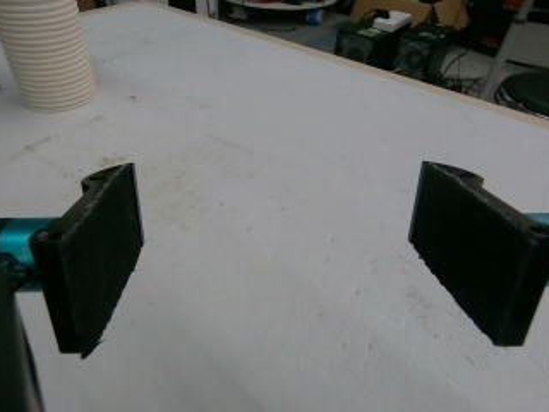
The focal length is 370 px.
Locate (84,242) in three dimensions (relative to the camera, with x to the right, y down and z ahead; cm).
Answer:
(-4.0, 0.8, 7.6)

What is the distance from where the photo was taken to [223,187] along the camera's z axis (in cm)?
28.1

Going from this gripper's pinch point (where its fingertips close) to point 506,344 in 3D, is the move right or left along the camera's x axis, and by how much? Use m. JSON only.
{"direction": "right", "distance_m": 0.049}

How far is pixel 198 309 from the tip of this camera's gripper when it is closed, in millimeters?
111

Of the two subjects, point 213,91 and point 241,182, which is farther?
point 213,91

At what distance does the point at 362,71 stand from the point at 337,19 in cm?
294.9

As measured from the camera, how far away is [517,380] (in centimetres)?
19.1

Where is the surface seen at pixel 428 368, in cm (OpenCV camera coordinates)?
(7.6, 8.0, 19.0)

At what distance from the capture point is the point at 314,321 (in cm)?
20.3

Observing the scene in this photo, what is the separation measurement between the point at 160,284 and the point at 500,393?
18.0cm

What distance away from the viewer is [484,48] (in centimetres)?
244.6

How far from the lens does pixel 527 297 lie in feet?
0.254

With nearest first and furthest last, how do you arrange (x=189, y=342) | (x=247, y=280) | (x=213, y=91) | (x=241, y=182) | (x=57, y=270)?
1. (x=57, y=270)
2. (x=189, y=342)
3. (x=247, y=280)
4. (x=241, y=182)
5. (x=213, y=91)

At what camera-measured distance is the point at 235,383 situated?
17.4cm

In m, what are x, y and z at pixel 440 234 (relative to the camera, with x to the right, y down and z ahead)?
(0.044, 0.008, 0.103)

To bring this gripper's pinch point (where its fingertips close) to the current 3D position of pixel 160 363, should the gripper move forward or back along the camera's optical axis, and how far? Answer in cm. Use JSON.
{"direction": "forward", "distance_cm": 6.5}

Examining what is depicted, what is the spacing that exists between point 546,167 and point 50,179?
0.411 meters

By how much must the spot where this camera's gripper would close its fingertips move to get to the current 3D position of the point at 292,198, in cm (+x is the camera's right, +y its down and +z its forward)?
(1.2, -1.2, 16.6)

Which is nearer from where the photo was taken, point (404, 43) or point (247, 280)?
point (247, 280)

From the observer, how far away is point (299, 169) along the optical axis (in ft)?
1.005

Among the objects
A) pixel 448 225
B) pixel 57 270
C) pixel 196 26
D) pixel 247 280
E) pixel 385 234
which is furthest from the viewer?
pixel 196 26

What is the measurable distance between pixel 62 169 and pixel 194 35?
0.345 m

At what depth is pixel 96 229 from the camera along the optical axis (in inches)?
3.26

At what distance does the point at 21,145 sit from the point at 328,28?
9.766 ft

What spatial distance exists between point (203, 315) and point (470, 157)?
0.274 metres

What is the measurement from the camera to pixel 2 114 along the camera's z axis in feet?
1.107

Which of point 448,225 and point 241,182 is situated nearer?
point 448,225
